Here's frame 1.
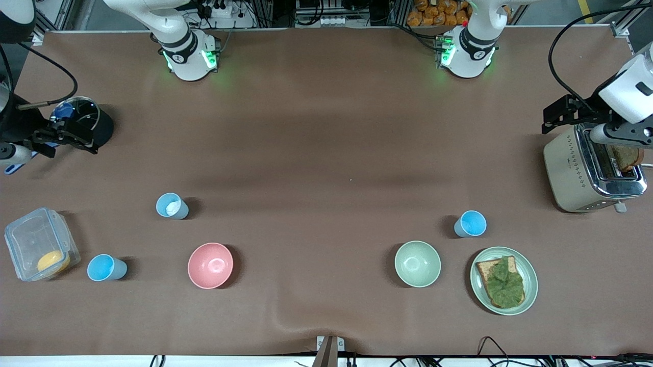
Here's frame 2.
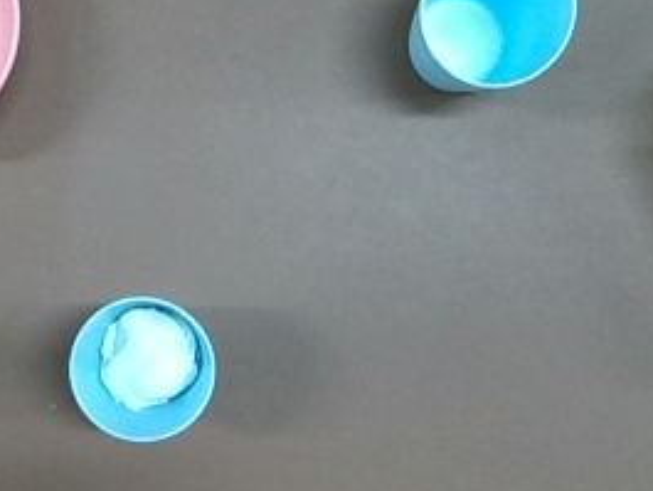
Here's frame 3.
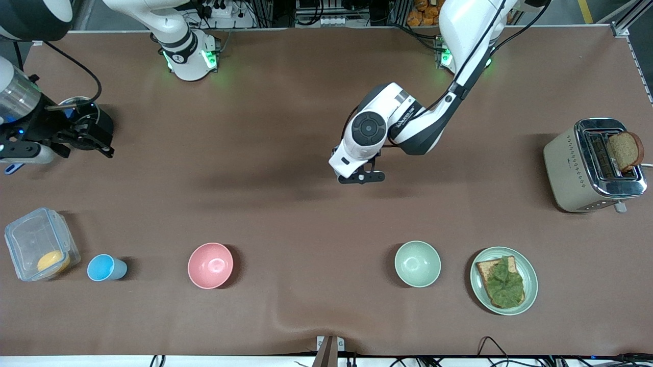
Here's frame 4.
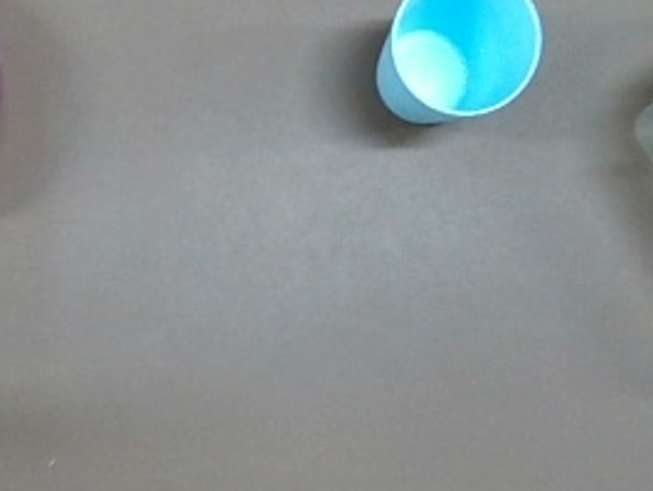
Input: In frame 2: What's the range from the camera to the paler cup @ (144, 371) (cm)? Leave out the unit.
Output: 54.8
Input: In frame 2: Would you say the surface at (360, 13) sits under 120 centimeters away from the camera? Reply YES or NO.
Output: YES
